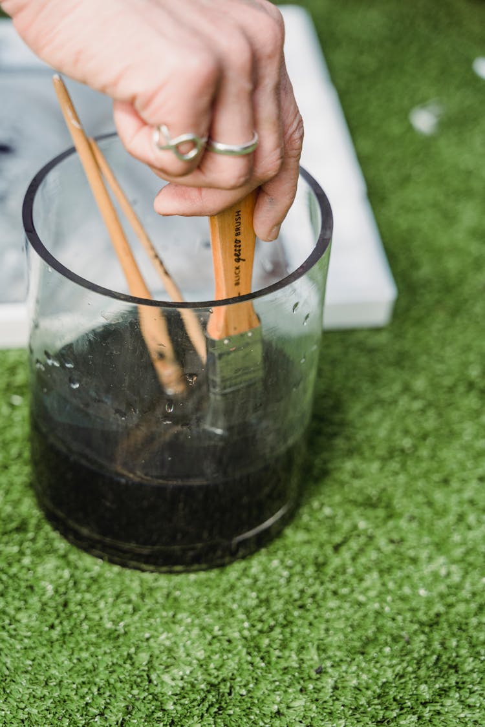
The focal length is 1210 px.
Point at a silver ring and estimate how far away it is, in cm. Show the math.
Location: (233, 147)
Endpoints: (207, 148), (257, 145)
Size in pixels = sqrt((257 - 207)**2 + (148 - 145)**2) = 50 px
Actual size ~ 2.0 cm
Depth = focal length * actual size / size in pixels = 1210 * 2.0 / 50 = 48.4 cm
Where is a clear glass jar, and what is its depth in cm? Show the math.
Location: (148, 426)
Endpoints: (116, 138), (192, 565)
Size in pixels = sqrt((192 - 116)**2 + (565 - 138)**2) = 434 px
Actual size ~ 22.2 cm
Depth = focal length * actual size / size in pixels = 1210 * 22.2 / 434 = 61.9 cm
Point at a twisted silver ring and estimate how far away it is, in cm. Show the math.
Location: (177, 141)
Endpoints: (153, 135), (202, 149)
Size in pixels = sqrt((202 - 153)**2 + (149 - 135)**2) = 51 px
Actual size ~ 2.0 cm
Depth = focal length * actual size / size in pixels = 1210 * 2.0 / 51 = 47.5 cm
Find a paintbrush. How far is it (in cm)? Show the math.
Location: (124, 254)
Endpoints: (54, 75), (179, 394)
Size in pixels = sqrt((179 - 54)**2 + (394 - 75)**2) = 343 px
Actual size ~ 16.5 cm
Depth = focal length * actual size / size in pixels = 1210 * 16.5 / 343 = 58.2 cm
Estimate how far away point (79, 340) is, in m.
0.588
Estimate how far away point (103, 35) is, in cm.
47.2
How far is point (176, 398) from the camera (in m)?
0.592
